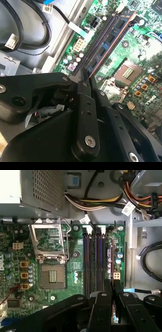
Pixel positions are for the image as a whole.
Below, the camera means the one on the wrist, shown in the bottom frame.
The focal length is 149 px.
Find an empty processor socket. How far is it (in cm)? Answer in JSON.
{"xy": [52, 277], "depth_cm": 24.3}
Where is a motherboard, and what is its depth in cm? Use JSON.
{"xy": [4, 249], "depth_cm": 23.7}
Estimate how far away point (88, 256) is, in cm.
23.7
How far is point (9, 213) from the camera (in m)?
0.166
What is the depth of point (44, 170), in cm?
13.5
